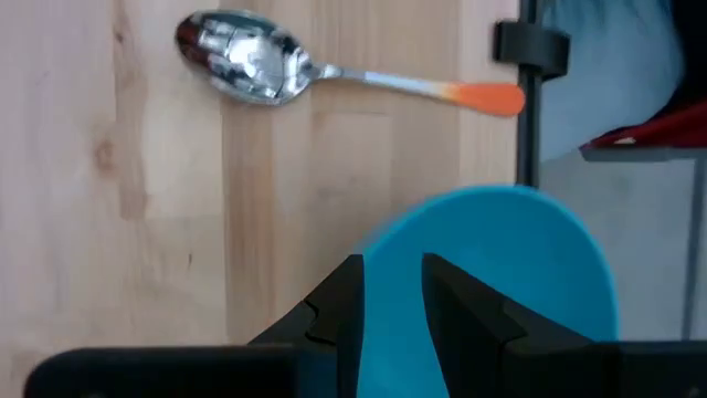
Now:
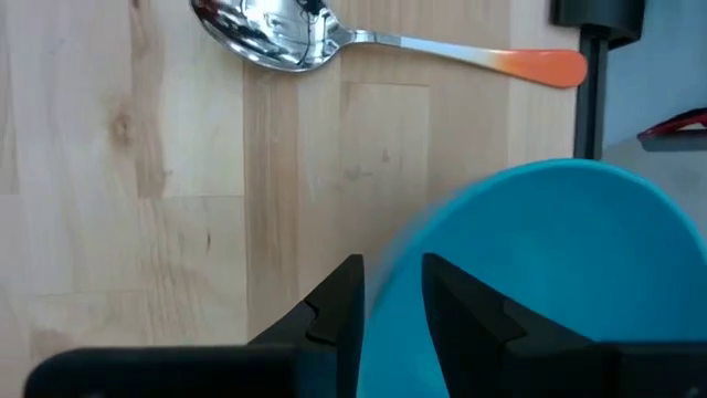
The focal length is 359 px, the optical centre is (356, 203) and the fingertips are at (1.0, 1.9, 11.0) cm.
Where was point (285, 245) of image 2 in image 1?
[262, 261]
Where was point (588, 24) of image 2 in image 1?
[524, 63]
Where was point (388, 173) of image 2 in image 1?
[354, 192]
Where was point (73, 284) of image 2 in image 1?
[55, 304]
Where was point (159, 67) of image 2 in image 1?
[142, 99]
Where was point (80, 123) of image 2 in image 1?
[64, 150]
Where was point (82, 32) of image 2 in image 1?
[67, 65]
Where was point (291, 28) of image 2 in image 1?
[268, 64]
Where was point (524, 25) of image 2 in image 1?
[470, 61]
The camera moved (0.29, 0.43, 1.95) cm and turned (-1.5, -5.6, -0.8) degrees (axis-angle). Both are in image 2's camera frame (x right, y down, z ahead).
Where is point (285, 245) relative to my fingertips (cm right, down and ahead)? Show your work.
Match in image 1: (262, 261)
Lens distortion: small
With the camera's turn undone = (262, 261) rotated by (1.5, 5.6, 0.8) degrees = (298, 249)
Disparity in x = 298 - 285 = 13 px
Pixels from centre = 298 - 356 = -58 px
Depth = (focal length × move right - pixels from centre × move ahead) / disparity = (359 × 0.29 - (-58) × 1.95) / 13 = (104.11 - (-113.1)) / 13 = 217.21 / 13 = 16.7 cm
Right of the camera = (x - centre x) × depth / focal length = (285 - 356) × 16.7 / 359 = -3.3 cm
Down from the camera = (y - centre y) × depth / focal length = (245 - 203) × 16.7 / 359 = 2.0 cm
From the fingertips = (right, down, depth) - fingertips = (-3.3, 2.0, 16.7) - (1.0, 1.9, 11.0) = (-4.3, 0.1, 5.7) cm
Between the fingers? no
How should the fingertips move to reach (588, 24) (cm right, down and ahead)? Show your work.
Match in image 1: (524, 63)
Lens distortion: small
With the camera's turn undone = (524, 63) rotated by (1.5, 5.6, 0.8) degrees = (573, 47)
Disparity in y = 47 - 24 = 23 px
Pixels from centre = 47 - 203 = -156 px
Depth = (focal length × move down - pixels from centre × move ahead) / disparity = (359 × 0.43 - (-156) × 1.95) / 23 = (154.37 - (-304.2)) / 23 = 458.57 / 23 = 19.9 cm
Right of the camera ≈ 13.0 cm
Down from the camera ≈ -10.0 cm
From the fingertips = (right, down, depth) - fingertips = (13.0, -10.0, 19.9) - (1.0, 1.9, 11.0) = (12.0, -11.9, 8.9) cm
Between the fingers? no
